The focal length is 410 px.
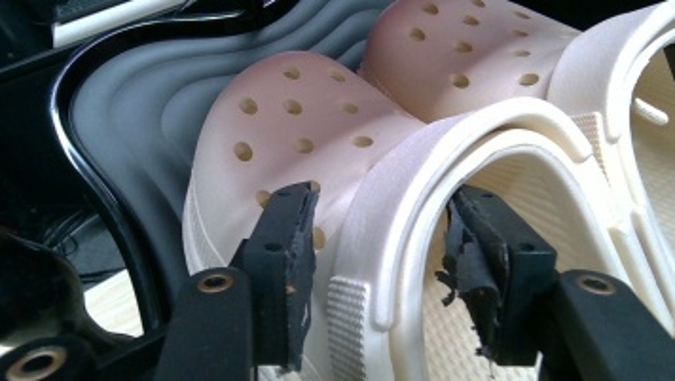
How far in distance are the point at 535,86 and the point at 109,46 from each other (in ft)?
0.808

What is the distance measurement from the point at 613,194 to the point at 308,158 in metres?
0.091

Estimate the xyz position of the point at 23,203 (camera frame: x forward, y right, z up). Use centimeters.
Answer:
(169.6, -128.0, -5.4)

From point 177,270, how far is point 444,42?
163 millimetres

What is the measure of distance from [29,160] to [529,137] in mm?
1949

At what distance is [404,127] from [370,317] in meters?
0.082

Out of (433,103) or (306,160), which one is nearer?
(306,160)

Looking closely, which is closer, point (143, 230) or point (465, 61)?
point (465, 61)

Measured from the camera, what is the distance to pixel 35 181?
1656 millimetres

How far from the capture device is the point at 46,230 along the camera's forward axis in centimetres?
174.3

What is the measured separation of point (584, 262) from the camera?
9.5 centimetres

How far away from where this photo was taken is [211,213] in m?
0.148

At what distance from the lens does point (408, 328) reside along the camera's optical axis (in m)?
0.087

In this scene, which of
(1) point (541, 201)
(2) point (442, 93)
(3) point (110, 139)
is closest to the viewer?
(1) point (541, 201)

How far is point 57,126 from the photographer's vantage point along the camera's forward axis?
232 millimetres

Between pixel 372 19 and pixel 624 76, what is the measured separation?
0.670 ft

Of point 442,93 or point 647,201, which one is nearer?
point 647,201

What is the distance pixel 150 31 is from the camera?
266mm

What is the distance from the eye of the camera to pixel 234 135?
155 mm

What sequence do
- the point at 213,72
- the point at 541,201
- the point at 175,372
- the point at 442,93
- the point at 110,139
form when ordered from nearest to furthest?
the point at 175,372
the point at 541,201
the point at 442,93
the point at 110,139
the point at 213,72

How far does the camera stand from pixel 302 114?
159 millimetres

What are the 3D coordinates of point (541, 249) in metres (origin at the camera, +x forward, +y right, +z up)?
(0.071, 0.036, -0.010)

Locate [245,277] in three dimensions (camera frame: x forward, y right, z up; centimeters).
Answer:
(7.1, -1.6, -1.5)
